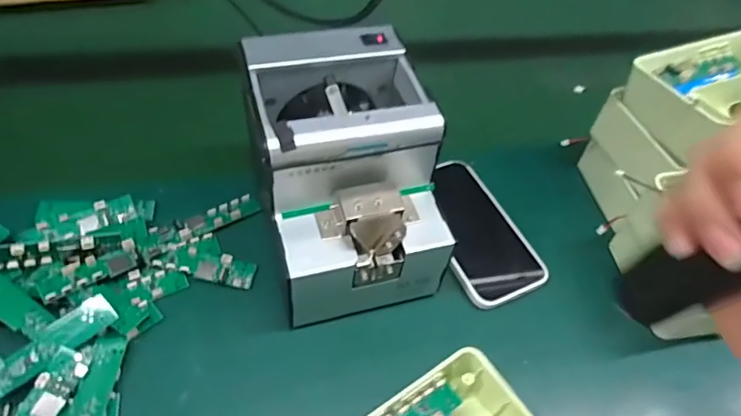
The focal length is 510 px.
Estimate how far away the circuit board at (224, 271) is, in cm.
42.2
